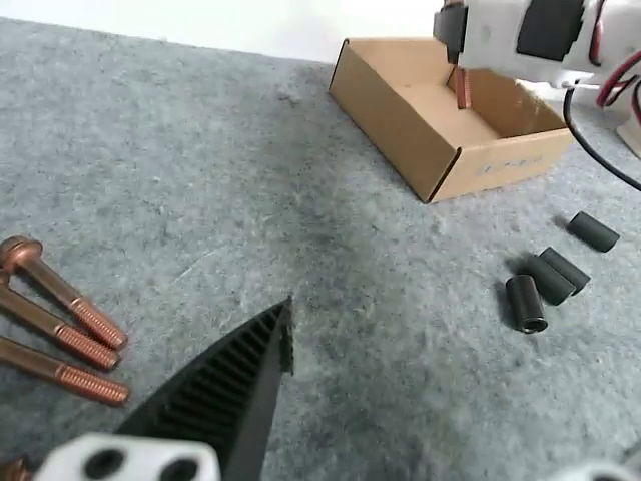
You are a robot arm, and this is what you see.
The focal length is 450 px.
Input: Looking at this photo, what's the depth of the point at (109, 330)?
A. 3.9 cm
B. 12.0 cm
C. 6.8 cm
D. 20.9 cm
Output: D
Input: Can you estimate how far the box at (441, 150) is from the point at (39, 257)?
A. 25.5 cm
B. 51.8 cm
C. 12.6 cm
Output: A
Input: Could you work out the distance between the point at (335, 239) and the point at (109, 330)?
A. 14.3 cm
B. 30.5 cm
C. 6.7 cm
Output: A
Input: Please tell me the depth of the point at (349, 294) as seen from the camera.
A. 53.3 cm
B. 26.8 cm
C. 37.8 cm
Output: B
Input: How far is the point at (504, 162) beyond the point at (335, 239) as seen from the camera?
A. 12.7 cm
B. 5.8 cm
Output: B
